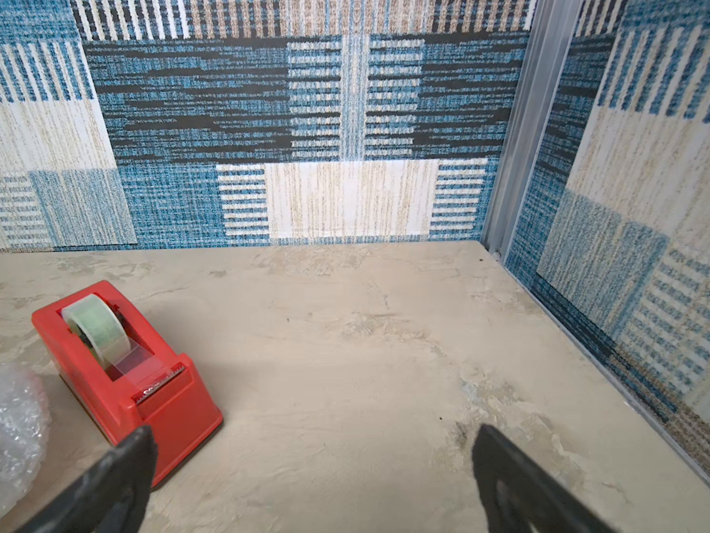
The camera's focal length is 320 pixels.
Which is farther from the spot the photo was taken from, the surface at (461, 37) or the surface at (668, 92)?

the surface at (461, 37)

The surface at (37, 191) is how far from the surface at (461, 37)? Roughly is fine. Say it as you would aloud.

six hundred twenty-two millimetres

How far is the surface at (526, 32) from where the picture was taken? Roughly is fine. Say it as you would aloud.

four hundred thirty-one millimetres

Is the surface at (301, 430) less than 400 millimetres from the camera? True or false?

true

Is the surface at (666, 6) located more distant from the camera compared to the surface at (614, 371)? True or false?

false

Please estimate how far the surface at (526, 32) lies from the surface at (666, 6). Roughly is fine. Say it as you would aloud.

one hundred fifty millimetres

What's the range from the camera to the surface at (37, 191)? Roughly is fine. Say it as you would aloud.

four hundred twenty millimetres

